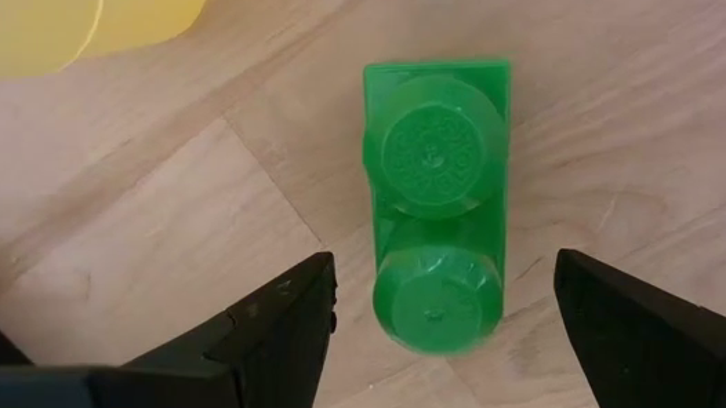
Is the green two-stud block at x=436, y=206 higher or lower than the gripper's aim point in the wrist camera, and by what distance (cm)?
up: 2.6
distance camera the green two-stud block at x=436, y=206
Give it in cm.
8.1
